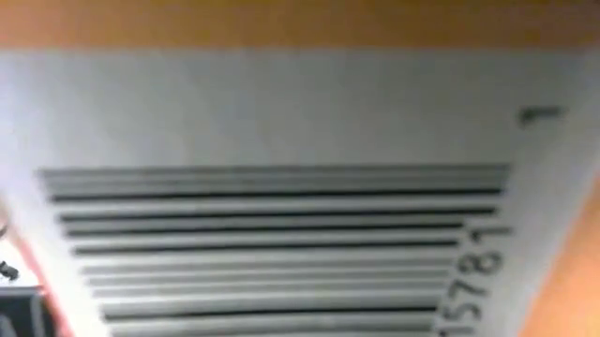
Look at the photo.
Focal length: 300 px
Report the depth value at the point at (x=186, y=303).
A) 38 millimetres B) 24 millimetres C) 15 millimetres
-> A)
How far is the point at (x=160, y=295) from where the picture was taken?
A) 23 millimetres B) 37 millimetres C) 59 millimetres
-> B)
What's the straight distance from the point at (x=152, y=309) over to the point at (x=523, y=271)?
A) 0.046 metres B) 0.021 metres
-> A)
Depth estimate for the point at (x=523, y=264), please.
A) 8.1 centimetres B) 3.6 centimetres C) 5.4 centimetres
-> B)
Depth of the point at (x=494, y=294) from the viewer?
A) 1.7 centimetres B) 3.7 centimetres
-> B)
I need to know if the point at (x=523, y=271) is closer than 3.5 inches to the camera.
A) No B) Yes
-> B)
